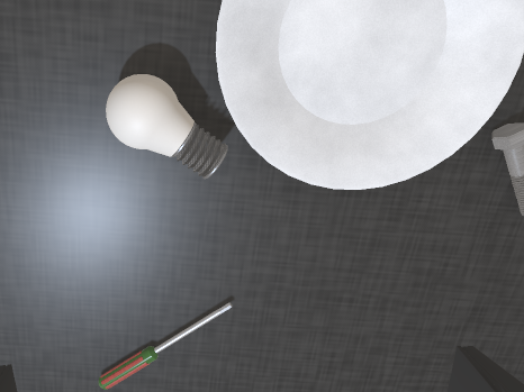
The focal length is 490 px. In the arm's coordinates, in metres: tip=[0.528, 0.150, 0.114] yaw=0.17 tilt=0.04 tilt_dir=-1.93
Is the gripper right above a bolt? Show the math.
Bolt: pixel (518, 165)
Going straight down, the gripper lands at: (208, 155)
Offset right in the picture ≈ 0.199 m
Offset up in the picture ≈ -0.018 m
Picture right, in the arm's axes = (cos(yaw), sin(yaw)) = (cos(0.17), sin(0.17)) = (0.986, 0.169)
Picture up, in the arm's axes = (-sin(yaw), cos(yaw)) = (-0.169, 0.986)
Move = offset right × picture right + offset up × picture up = 0.199 × (0.986, 0.169) + (-0.018) × (-0.169, 0.986) = (0.199, 0.016) m
Target = tip + move = (0.528, 0.150) + (0.199, 0.016) = (0.727, 0.166) m
Length of the move = √(0.199² + 0.016²) = 0.200 m
Lined up (within 0.02 m)? 0.200 ≥ 0.02, so no
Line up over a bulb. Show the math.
Bulb: pixel (161, 124)
Going straight down, the gripper lands at: (208, 155)
Offset right in the picture ≈ -0.027 m
Offset up in the picture ≈ 0.023 m
Picture right, in the arm's axes = (cos(yaw), sin(yaw)) = (cos(0.17), sin(0.17)) = (0.986, 0.169)
Picture up, in the arm's axes = (-sin(yaw), cos(yaw)) = (-0.169, 0.986)
Move = offset right × picture right + offset up × picture up = -0.027 × (0.986, 0.169) + 0.023 × (-0.169, 0.986) = (-0.031, 0.018) m
Target = tip + move = (0.528, 0.150) + (-0.031, 0.018) = (0.497, 0.168) m
Length of the move = √((-0.031)² + 0.018²) = 0.036 m
Lined up to begin with (within 0.02 m)? 0.036 ≥ 0.02, so no
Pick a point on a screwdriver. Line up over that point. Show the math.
Screwdriver: pixel (150, 354)
Going straight down, the gripper lands at: (208, 155)
Offset right in the picture ≈ -0.047 m
Offset up in the picture ≈ -0.162 m
Picture right, in the arm's axes = (cos(yaw), sin(yaw)) = (cos(0.17), sin(0.17)) = (0.986, 0.169)
Picture up, in the arm's axes = (-sin(yaw), cos(yaw)) = (-0.169, 0.986)
Move = offset right × picture right + offset up × picture up = -0.047 × (0.986, 0.169) + (-0.162) × (-0.169, 0.986) = (-0.019, -0.168) m
Target = tip + move = (0.528, 0.150) + (-0.019, -0.168) = (0.509, -0.018) m
Length of the move = √((-0.019)² + (-0.168)²) = 0.169 m
Lined up to begin with (within 0.02 m)? 0.169 ≥ 0.02, so no
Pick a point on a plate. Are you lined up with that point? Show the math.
Plate: pixel (369, 55)
Going straight down, the gripper lands at: (208, 155)
Offset right in the picture ≈ 0.099 m
Offset up in the picture ≈ 0.052 m
Picture right, in the arm's axes = (cos(yaw), sin(yaw)) = (cos(0.17), sin(0.17)) = (0.986, 0.169)
Picture up, in the arm's axes = (-sin(yaw), cos(yaw)) = (-0.169, 0.986)
Move = offset right × picture right + offset up × picture up = 0.099 × (0.986, 0.169) + 0.052 × (-0.169, 0.986) = (0.089, 0.068) m
Target = tip + move = (0.528, 0.150) + (0.089, 0.068) = (0.617, 0.218) m
Length of the move = √(0.089² + 0.068²) = 0.112 m
Lined up (within 0.02 m)? 0.112 ≥ 0.02, so no
